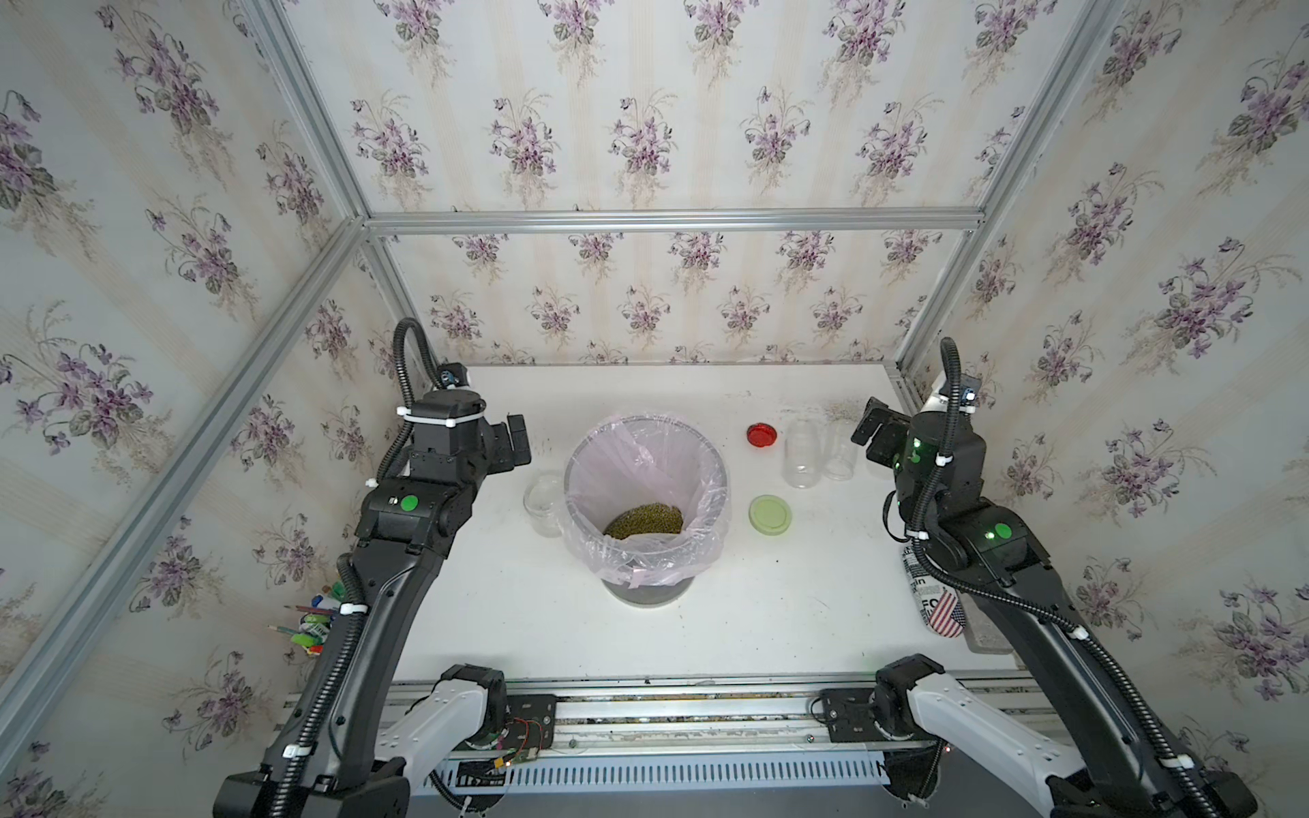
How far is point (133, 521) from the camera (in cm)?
53.0
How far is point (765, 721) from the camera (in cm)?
75.9
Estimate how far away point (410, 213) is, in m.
0.958
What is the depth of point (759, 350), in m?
1.250
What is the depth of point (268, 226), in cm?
75.1
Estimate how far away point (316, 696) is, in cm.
38.0
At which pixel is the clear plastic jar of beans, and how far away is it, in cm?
(804, 435), 107.5 cm
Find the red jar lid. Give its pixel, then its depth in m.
(759, 435), 1.094 m
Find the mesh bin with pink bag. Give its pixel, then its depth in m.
(645, 504), 0.954 m
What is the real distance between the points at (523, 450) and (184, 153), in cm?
55.0
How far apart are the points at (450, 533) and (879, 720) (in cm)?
67.0
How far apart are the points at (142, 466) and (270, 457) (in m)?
0.192
